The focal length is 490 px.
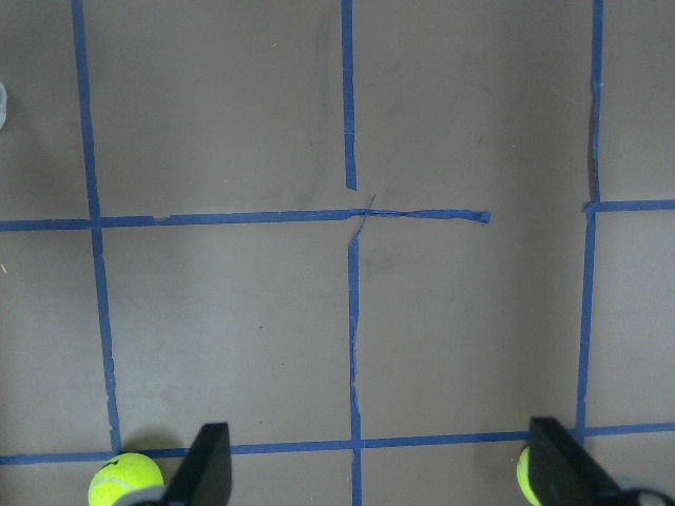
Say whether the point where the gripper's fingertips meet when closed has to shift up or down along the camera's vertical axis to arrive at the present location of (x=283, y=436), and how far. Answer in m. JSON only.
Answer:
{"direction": "down", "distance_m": 0.129}

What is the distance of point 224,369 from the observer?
1.603ft

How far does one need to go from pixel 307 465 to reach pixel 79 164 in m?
0.371

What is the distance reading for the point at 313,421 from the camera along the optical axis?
1.643 ft

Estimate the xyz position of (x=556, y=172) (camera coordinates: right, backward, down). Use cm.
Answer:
(21.1, -47.6, -8.0)

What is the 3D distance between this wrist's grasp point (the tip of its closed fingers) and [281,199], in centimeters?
33.3

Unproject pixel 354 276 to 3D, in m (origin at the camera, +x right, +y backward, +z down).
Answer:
(0.016, -0.481, 0.021)

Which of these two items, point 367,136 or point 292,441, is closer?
point 367,136

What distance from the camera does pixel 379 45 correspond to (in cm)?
45.1

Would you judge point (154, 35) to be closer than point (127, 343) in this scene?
Yes

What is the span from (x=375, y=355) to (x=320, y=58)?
0.955 ft

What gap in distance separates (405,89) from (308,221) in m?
0.154

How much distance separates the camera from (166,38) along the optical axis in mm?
441

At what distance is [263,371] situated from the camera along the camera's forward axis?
0.491 meters

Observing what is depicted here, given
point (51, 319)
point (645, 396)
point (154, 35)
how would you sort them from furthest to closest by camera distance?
point (645, 396) → point (51, 319) → point (154, 35)

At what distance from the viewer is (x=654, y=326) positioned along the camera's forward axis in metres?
0.504

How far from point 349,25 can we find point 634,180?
31.4cm

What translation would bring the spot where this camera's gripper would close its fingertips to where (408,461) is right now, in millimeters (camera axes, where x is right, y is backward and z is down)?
(61, -352, 158)

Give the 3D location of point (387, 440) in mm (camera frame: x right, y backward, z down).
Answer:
(51, -508, 192)

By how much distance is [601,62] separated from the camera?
462 mm

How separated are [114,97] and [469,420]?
46.9 centimetres

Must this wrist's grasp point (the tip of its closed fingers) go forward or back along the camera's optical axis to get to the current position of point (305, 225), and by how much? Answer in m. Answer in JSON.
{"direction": "forward", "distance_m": 0.311}

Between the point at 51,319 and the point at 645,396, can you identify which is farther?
the point at 645,396

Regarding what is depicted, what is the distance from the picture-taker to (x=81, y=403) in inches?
19.17

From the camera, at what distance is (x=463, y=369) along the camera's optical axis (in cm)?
50.0

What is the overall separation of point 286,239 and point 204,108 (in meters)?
0.143

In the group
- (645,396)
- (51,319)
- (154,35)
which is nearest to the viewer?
(154,35)
